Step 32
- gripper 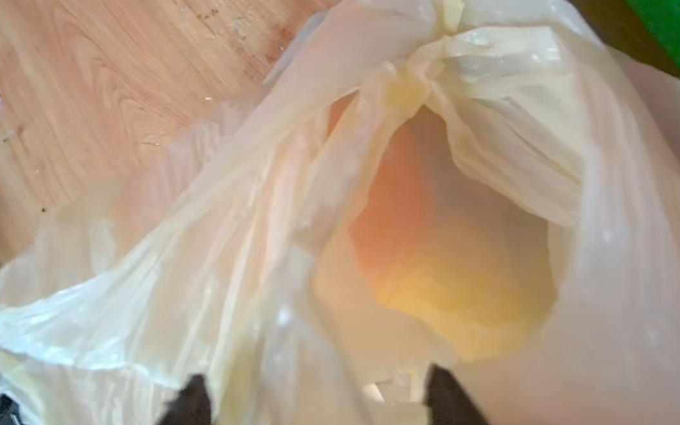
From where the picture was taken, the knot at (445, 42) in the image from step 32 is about 12.5 centimeters away.
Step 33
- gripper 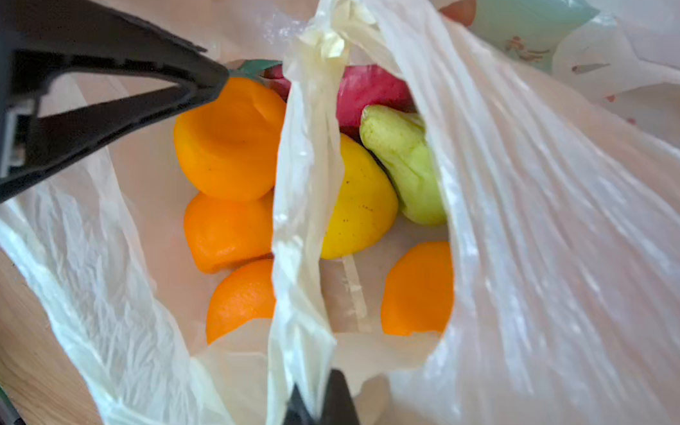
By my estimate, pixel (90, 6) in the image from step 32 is 31.3 centimeters from the camera.
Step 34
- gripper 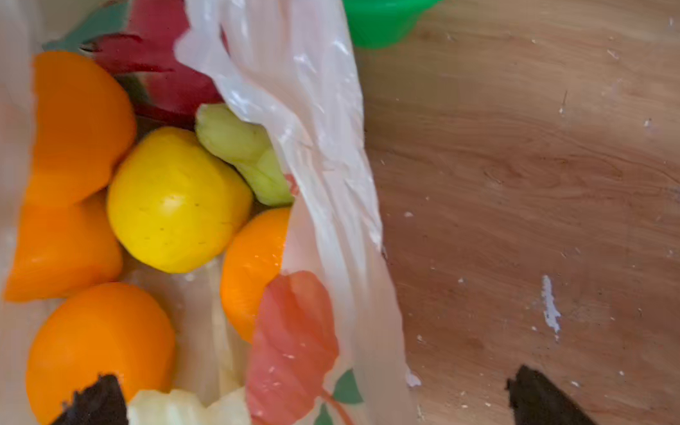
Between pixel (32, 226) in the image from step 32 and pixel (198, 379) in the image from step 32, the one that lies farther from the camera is pixel (32, 226) in the image from step 32.
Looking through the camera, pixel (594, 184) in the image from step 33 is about 8.5 centimeters away.
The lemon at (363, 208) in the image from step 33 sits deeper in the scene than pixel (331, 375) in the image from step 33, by 16.7 centimeters.
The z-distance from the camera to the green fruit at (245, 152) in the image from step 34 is 22.5 centimeters.
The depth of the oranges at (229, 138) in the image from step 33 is 24.3 centimeters.
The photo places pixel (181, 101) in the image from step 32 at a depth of 29.6 centimeters.
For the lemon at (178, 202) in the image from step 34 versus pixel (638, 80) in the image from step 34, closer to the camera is the lemon at (178, 202) in the image from step 34.
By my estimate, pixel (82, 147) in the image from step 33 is 13.1 centimeters from the camera.
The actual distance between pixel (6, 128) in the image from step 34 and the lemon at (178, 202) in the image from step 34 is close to 10.2 centimeters.
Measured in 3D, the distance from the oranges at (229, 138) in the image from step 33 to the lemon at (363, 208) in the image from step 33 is 8.7 centimeters.
